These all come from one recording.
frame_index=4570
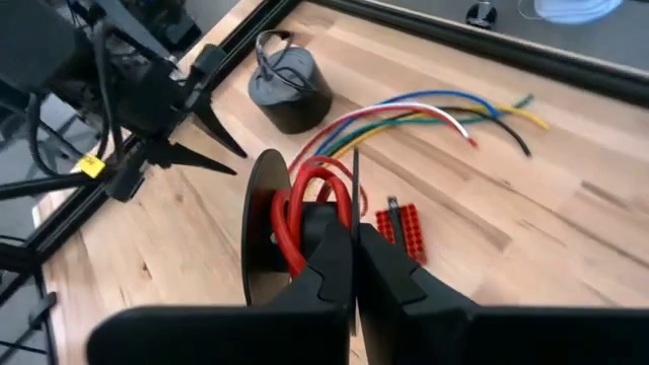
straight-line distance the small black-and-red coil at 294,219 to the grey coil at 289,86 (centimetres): 35.0
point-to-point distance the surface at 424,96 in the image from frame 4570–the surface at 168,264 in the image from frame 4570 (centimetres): 43.7
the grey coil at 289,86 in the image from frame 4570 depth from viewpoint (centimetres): 43.5
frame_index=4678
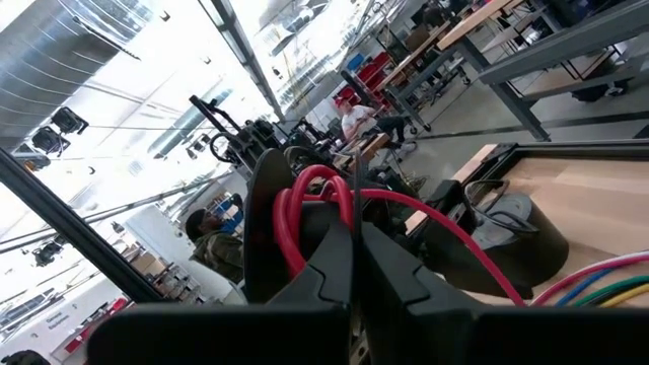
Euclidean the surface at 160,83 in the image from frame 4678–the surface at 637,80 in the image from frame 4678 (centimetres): 446.7
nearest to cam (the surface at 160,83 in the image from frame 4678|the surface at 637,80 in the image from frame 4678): surface at 637,80 in the image from frame 4678
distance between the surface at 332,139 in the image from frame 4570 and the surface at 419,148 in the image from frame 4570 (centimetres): 12.4
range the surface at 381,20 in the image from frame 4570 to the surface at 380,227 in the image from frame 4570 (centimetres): 35.7
